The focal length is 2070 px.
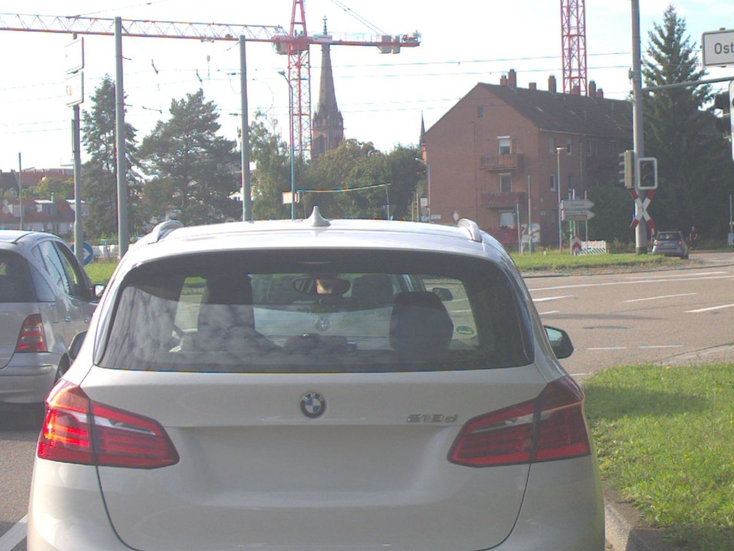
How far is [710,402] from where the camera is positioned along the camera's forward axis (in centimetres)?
1583

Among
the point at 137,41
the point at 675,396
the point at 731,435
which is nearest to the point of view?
the point at 731,435

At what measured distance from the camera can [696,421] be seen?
47.2 ft

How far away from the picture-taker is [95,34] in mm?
38561

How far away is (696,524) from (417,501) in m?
3.95

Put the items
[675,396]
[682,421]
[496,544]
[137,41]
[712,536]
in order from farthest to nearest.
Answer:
1. [137,41]
2. [675,396]
3. [682,421]
4. [712,536]
5. [496,544]

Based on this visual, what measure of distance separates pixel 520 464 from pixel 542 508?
14cm

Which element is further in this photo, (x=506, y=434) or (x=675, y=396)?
(x=675, y=396)

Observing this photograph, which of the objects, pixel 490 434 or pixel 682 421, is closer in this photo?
pixel 490 434

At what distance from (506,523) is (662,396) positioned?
35.2ft

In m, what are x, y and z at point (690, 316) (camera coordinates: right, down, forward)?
(5.21, 0.65, 33.37)

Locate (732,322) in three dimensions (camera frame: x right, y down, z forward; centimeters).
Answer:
(554, 71, 3142)

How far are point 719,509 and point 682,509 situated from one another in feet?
1.12

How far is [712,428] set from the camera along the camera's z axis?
13737 millimetres

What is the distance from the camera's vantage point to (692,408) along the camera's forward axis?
1523 centimetres

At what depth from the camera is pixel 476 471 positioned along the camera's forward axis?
5.89 meters

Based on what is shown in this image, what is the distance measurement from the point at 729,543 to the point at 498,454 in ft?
10.8

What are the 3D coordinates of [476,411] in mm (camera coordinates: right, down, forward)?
(311, 383, 5870)

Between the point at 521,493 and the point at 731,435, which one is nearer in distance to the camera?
the point at 521,493

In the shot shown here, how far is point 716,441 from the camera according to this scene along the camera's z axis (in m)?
12.9

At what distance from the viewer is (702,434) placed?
1328 cm

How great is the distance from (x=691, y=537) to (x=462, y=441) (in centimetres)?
358

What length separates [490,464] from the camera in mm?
5936
